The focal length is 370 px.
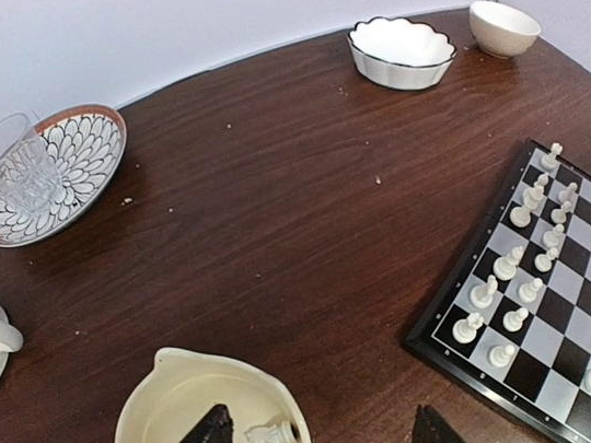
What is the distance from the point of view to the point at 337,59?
1.559 feet

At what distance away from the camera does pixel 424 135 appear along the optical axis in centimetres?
37.9

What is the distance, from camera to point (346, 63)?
0.47m

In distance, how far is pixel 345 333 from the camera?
0.863 ft

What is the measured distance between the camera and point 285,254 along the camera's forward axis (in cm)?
30.5

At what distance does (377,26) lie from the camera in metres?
0.46

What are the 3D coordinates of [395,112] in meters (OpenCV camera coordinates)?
(0.114, -0.127, 0.402)

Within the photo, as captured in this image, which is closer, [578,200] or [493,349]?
[493,349]

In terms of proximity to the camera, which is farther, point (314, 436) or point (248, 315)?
point (248, 315)

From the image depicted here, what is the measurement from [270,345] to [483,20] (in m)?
0.50

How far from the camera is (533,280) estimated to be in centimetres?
25.5

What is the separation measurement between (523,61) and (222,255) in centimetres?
54.1

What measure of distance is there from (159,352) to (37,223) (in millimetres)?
250

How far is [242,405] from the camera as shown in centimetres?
22.7

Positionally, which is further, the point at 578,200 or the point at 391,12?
the point at 391,12

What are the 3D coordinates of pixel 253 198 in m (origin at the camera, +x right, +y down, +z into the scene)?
(-0.039, -0.021, 0.341)

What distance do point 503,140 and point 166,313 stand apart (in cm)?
39.3

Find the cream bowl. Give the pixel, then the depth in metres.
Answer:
(167, 393), 0.233 metres
